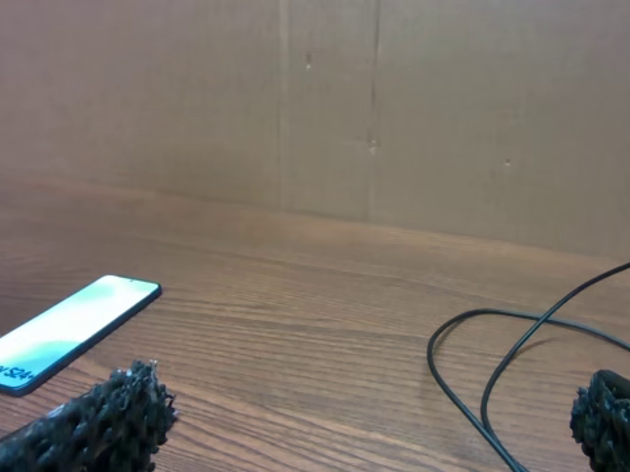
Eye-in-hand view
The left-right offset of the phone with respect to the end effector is 29.6 cm left.
